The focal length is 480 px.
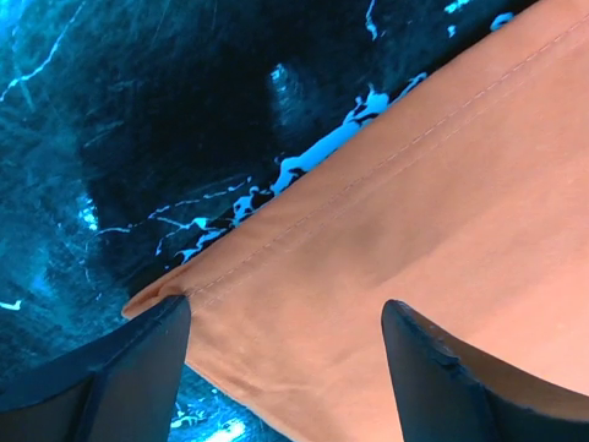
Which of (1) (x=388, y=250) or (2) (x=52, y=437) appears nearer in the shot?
(2) (x=52, y=437)

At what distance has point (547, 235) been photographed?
166 millimetres

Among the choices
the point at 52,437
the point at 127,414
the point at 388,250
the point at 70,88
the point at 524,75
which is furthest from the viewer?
the point at 388,250

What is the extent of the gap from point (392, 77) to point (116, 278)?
97 mm

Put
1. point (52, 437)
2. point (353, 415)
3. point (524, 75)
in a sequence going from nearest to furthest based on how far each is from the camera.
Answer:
point (52, 437) → point (524, 75) → point (353, 415)

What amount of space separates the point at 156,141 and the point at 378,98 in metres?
0.060

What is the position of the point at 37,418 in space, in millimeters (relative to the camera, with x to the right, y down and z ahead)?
(-34, 26, 60)

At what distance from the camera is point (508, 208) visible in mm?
157

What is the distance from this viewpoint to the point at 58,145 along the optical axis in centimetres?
11.9

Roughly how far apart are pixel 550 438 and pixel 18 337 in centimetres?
14.9

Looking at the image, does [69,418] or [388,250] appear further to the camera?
[388,250]

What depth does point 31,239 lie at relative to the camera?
0.130 m

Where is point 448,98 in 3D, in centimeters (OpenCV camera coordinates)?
(4.2, -3.3, 13.3)

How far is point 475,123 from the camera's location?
138 millimetres

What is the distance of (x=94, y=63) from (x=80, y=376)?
0.233 ft

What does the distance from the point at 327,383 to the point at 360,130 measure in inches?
4.00

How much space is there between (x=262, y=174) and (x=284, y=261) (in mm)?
30

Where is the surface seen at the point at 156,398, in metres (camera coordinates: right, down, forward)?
(-0.034, 0.043, 0.112)

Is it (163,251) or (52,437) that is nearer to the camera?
(52,437)

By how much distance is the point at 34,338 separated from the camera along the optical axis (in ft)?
0.484

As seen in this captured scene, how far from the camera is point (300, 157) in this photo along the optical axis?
0.439 ft

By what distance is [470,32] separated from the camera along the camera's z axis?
125 mm

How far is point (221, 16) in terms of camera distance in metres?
0.112
